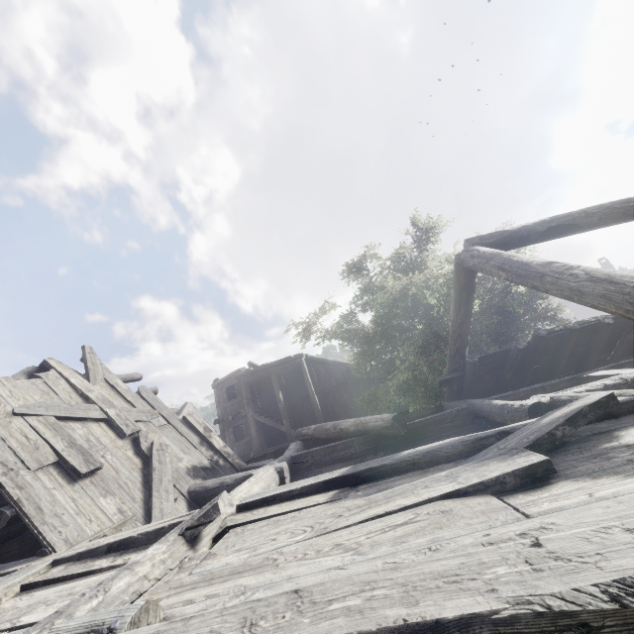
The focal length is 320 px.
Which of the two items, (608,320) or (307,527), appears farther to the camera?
(608,320)

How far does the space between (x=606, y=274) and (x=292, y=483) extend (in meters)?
4.04

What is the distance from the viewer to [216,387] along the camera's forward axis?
23.1 m

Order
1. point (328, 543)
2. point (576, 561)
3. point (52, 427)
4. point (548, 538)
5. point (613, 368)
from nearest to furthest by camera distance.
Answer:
point (576, 561), point (548, 538), point (328, 543), point (52, 427), point (613, 368)

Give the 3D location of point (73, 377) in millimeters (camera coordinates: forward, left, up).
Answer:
(6543, 5020, -1257)

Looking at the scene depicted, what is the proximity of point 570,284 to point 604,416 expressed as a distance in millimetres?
1439

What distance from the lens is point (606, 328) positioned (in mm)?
7770

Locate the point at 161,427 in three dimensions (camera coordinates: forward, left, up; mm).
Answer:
(6871, 3360, -2394)

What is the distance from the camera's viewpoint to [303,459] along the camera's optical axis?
713cm

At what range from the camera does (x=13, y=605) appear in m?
2.81

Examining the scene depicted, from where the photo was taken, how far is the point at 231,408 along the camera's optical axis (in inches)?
885

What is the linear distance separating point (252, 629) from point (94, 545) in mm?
3577

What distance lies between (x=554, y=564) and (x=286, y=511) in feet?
7.57

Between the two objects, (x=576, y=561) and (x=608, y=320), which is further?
(x=608, y=320)

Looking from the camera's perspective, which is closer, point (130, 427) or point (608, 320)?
point (130, 427)

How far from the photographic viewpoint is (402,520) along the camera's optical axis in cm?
199

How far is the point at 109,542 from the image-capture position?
135 inches

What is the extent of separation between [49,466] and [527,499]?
19.6 ft

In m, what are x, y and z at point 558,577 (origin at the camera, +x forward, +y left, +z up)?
(1.06, -0.81, -0.87)

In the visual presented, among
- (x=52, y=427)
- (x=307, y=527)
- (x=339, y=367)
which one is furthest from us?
(x=339, y=367)

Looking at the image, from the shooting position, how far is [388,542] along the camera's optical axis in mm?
1795

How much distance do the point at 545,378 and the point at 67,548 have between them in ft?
36.5

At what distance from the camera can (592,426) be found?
121 inches
